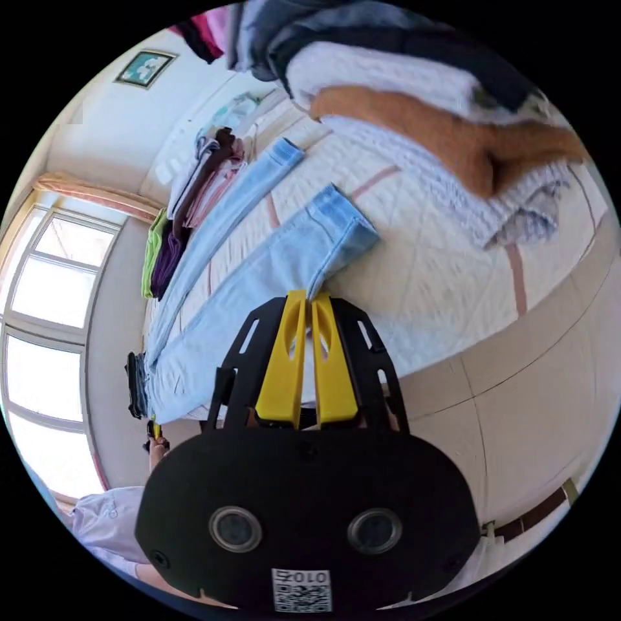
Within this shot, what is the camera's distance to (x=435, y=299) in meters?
0.122

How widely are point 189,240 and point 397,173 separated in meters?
0.659

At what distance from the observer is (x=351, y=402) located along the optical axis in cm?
6.3

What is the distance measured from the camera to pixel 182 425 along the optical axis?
47.40 inches

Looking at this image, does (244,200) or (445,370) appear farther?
(445,370)

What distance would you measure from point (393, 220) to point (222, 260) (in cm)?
29.6

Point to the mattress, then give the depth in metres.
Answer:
[427, 285], 0.122 metres

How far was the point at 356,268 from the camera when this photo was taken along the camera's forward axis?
15.2cm

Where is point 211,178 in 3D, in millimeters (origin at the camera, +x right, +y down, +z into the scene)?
(-281, -390, 379)

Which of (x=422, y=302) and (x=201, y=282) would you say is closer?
(x=422, y=302)

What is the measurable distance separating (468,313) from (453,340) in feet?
0.095

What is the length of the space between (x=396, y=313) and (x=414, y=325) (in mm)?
19

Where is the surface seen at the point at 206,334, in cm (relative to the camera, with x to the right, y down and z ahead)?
(-19.0, 3.1, 29.8)

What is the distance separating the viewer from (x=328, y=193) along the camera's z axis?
0.177 metres

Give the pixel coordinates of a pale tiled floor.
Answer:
(537,414)

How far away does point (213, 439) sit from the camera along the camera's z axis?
46mm

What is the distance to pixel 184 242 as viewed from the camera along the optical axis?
21.19 inches

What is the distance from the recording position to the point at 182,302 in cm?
43.2

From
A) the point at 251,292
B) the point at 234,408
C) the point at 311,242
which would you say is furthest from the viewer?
the point at 251,292
